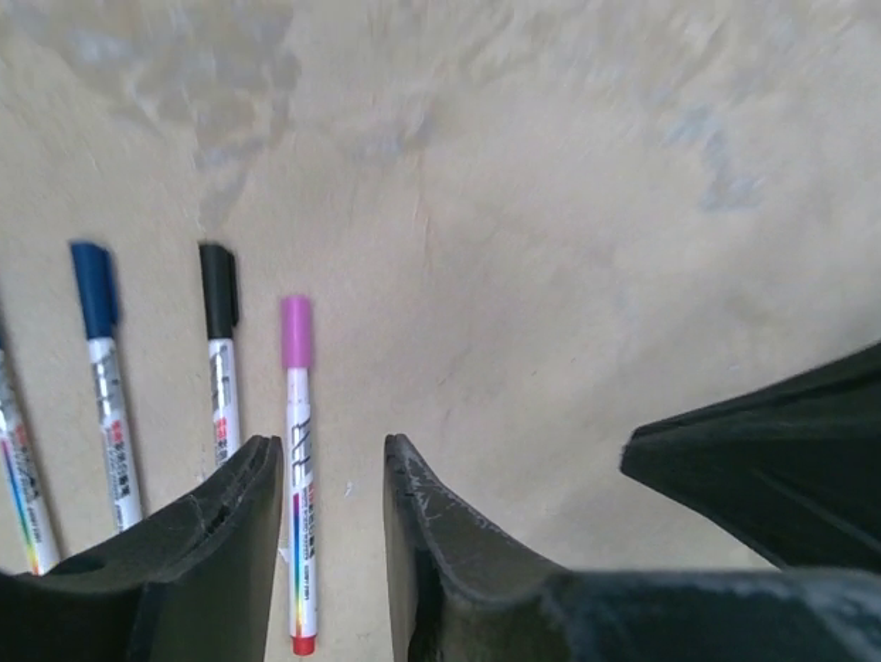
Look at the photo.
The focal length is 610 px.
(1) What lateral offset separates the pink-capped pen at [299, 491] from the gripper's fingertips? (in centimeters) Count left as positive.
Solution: 1.9
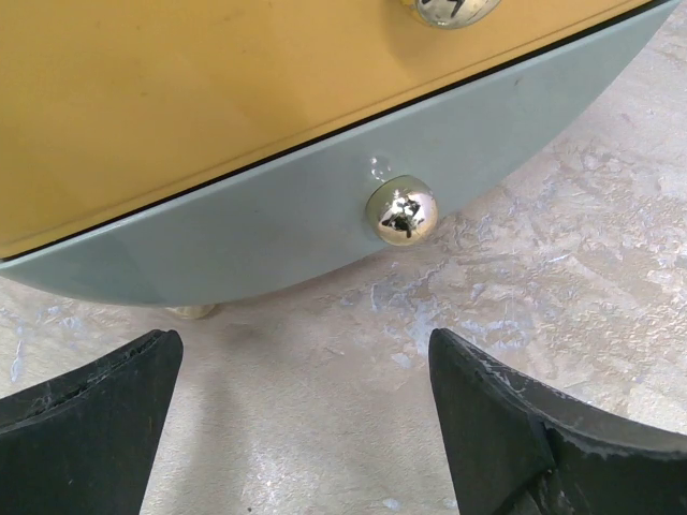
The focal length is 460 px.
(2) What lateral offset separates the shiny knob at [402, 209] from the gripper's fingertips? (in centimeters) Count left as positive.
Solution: -3.1
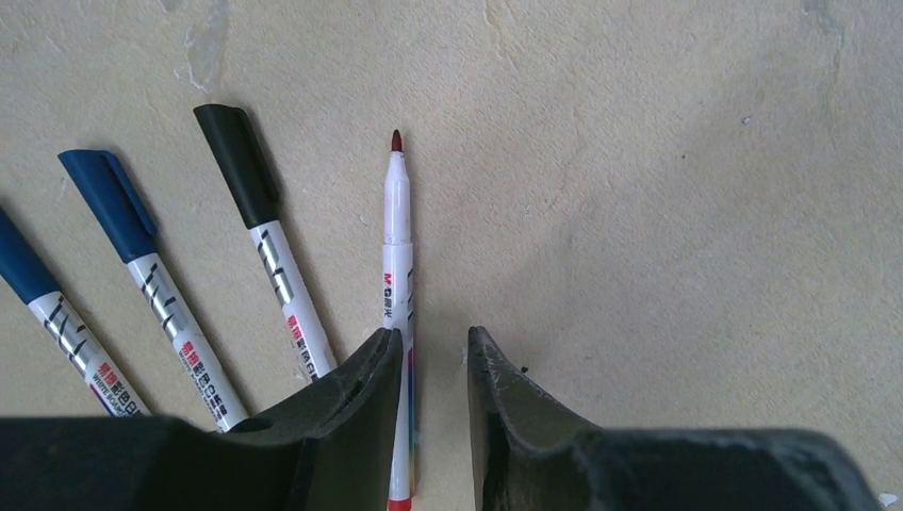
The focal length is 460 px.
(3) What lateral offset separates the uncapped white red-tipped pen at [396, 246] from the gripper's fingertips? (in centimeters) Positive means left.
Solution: 1.3
